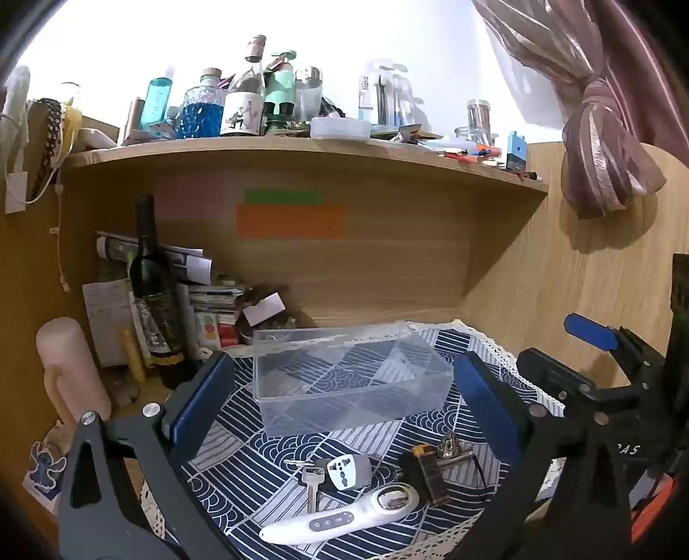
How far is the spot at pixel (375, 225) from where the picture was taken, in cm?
It's about 52.1 cm away.
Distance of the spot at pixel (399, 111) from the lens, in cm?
Depth: 42.6 cm.
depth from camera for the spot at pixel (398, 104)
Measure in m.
That's 0.420 m.
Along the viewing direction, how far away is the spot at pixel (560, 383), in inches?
Approximately 3.8 in.
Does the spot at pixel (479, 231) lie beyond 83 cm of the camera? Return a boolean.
False
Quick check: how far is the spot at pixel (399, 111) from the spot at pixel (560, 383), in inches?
Roughly 19.6 in in a straight line.
